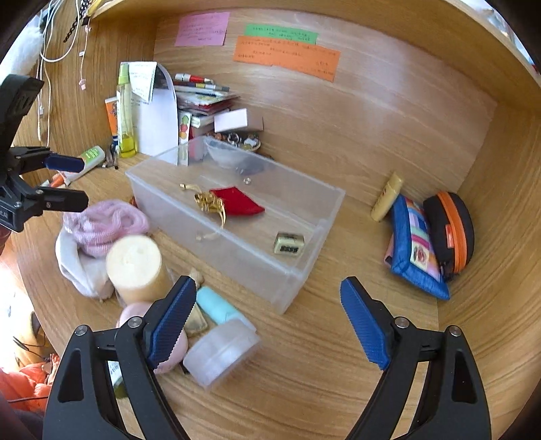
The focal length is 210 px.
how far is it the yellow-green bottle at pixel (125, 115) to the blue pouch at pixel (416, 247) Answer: 22.7 inches.
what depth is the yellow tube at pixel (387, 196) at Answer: 13.0 inches.
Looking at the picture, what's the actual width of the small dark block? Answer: 1.5 inches.
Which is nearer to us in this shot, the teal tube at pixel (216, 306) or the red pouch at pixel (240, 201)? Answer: The teal tube.
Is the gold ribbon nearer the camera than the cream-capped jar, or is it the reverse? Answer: The cream-capped jar.
